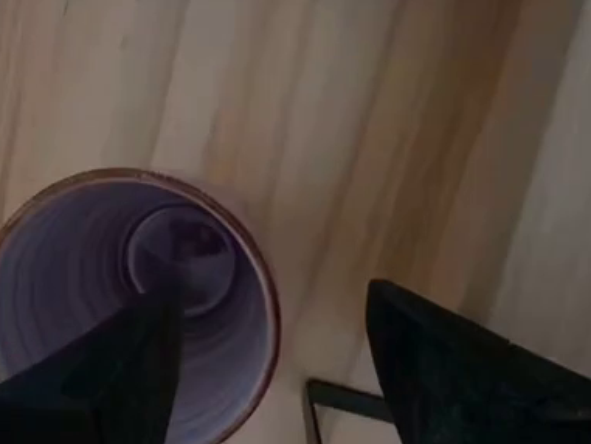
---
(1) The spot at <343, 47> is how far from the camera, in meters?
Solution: 0.223
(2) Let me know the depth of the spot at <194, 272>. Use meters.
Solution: 0.218
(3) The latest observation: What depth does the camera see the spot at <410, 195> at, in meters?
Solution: 0.232
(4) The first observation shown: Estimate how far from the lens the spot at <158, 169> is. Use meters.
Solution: 0.224
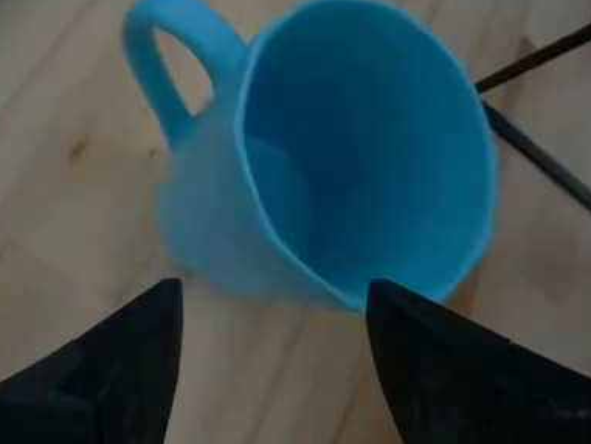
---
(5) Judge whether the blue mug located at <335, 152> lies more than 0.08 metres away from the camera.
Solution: Yes.
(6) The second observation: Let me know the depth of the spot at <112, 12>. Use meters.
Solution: 0.197
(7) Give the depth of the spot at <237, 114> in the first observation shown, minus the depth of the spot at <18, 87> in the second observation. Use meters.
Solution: 0.050
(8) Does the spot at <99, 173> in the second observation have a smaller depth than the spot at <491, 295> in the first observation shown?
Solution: Yes.
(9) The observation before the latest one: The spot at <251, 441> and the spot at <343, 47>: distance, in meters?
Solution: 0.187
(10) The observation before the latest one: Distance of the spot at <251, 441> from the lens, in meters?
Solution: 0.240
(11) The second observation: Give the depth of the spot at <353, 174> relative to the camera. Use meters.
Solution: 0.193
